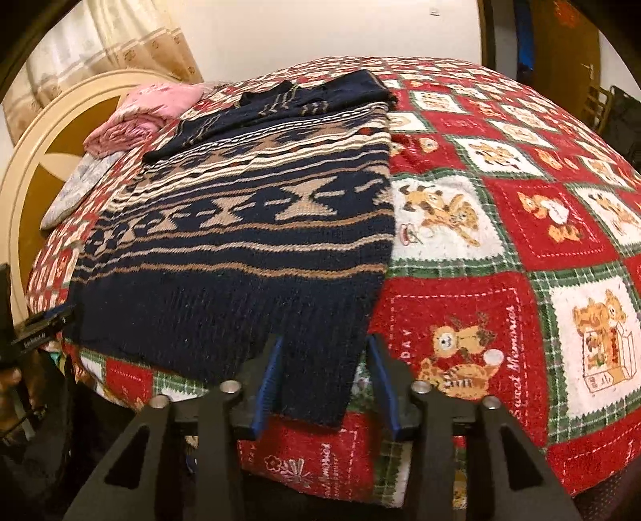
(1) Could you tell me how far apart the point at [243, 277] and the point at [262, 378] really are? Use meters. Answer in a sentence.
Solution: Between the point at [243, 277] and the point at [262, 378], the distance is 0.080 metres.
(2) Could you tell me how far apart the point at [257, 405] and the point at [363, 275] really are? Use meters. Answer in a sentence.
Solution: Between the point at [257, 405] and the point at [363, 275], the distance is 0.085 metres.
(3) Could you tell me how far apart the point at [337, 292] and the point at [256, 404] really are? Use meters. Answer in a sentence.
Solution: Between the point at [337, 292] and the point at [256, 404], the distance is 0.074 metres.
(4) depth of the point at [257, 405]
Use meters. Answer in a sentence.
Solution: In camera coordinates, the point at [257, 405] has a depth of 0.067 metres.
